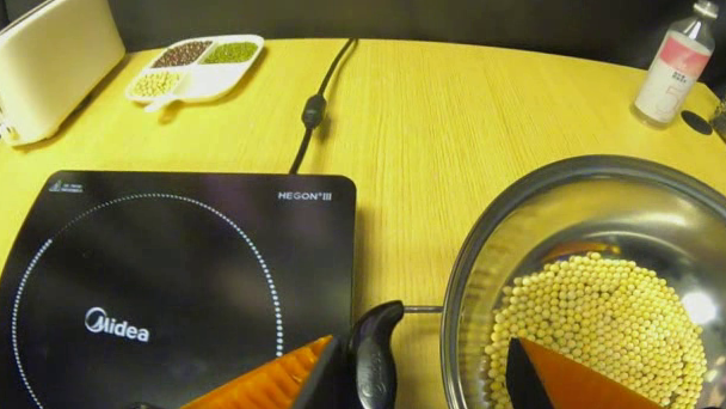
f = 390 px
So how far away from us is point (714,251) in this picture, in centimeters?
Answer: 17.8 cm.
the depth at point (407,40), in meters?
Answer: 0.458 m.
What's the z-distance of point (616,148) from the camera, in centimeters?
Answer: 32.6 cm.
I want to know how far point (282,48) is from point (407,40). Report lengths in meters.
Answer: 0.165 m.
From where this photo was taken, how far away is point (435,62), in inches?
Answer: 16.7 in.
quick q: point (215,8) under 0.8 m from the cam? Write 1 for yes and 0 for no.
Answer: 1
